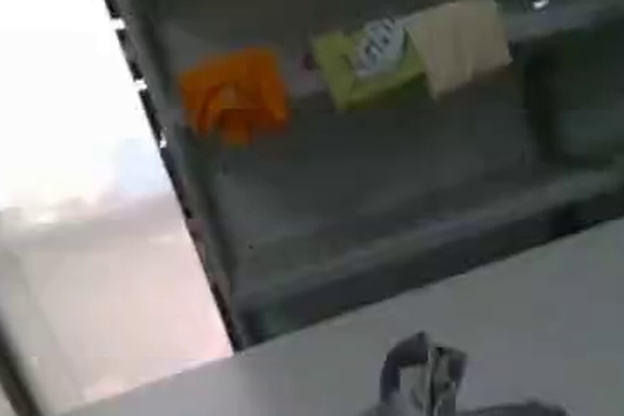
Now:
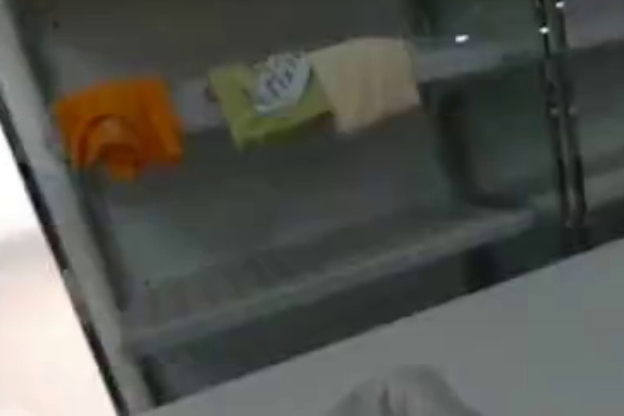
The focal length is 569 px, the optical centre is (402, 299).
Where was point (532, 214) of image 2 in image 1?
[622, 172]
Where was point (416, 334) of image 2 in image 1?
[523, 270]
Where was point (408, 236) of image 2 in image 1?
[497, 196]
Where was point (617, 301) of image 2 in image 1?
out of view
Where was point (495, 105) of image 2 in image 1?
[586, 63]
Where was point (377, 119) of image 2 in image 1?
[469, 80]
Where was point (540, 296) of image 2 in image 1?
out of view
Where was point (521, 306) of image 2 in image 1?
out of view
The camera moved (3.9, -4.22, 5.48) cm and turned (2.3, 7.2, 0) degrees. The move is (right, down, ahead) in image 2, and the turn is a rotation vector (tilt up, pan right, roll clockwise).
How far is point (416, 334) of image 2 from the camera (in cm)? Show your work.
Match in image 1: (523, 270)
Lens distortion: small
With the camera's turn undone = (523, 270) rotated by (-2.3, -7.2, 0) degrees = (450, 293)
Parallax in y = 293 - 334 = -41 px
Pixels from centre = 293 - 299 = -6 px
Depth = (focal length * move down - pixels from centre * move ahead) / parallax = (569 * (-4.22) - (-6) * 5.48) / (-41) = (-2401.18 - (-32.88)) / (-41) = -2368.3 / (-41) = 57.8 cm
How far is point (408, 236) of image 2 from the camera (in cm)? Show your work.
Match in image 1: (497, 196)
Lens distortion: small
With the camera's turn undone = (497, 196) rotated by (-2.3, -7.2, 0) degrees = (424, 221)
Parallax in x = 424 - 408 = 16 px
Pixels from centre = 424 - 402 = 22 px
Depth = (focal length * move right - pixels from centre * move ahead) / parallax = (569 * 3.9 - 22 * 5.48) / 16 = (2219.1 - 120.56) / 16 = 2098.54 / 16 = 131.2 cm
